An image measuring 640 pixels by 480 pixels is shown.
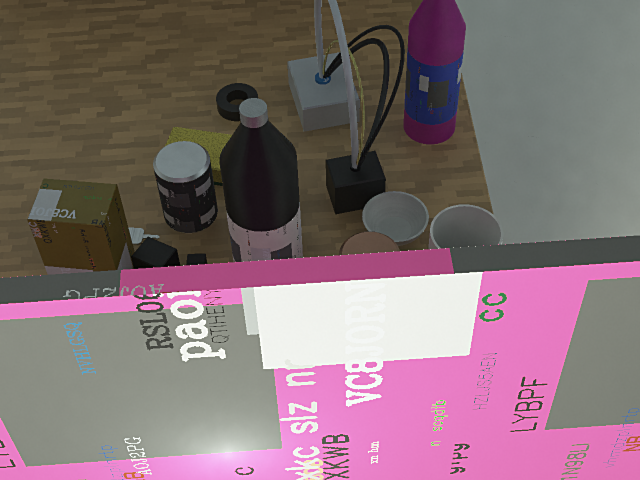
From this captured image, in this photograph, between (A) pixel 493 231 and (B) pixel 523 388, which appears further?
(A) pixel 493 231

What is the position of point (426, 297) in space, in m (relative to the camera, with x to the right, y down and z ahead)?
(0.066, 0.036, 0.647)

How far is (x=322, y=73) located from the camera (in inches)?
59.86

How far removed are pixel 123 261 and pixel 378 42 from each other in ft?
1.521

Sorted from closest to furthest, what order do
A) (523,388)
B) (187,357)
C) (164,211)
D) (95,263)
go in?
(187,357)
(523,388)
(95,263)
(164,211)

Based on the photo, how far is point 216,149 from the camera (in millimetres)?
1465

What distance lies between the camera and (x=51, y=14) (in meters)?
1.717

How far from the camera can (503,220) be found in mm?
2503

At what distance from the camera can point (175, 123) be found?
1.549 m

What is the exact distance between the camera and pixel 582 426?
791 mm

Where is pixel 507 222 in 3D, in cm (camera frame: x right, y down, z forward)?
(44.9, -4.2, 249.8)

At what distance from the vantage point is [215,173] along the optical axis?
144.9cm

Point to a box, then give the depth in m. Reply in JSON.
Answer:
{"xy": [80, 227], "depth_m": 1.226}

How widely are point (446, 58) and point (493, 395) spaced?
2.400ft

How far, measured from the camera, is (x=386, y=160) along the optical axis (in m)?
1.492

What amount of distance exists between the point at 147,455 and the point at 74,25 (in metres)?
1.084

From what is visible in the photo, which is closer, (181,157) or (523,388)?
(523,388)

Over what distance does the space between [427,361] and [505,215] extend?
185.2 cm
